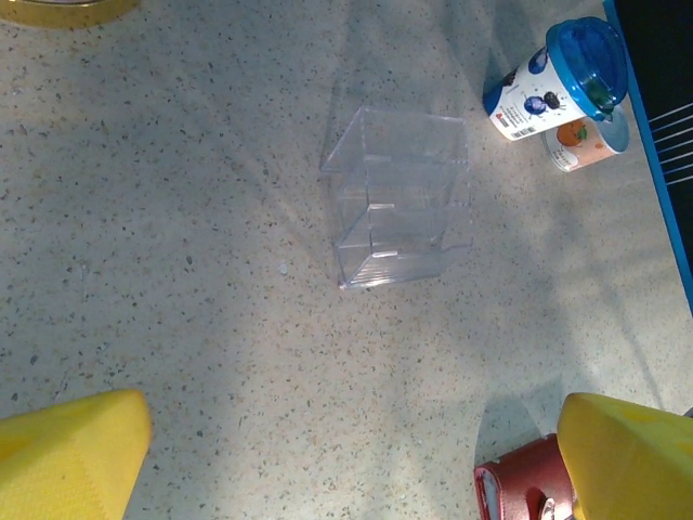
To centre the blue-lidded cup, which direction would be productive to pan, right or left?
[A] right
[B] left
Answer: A
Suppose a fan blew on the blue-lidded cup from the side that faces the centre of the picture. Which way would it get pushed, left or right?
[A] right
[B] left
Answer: A
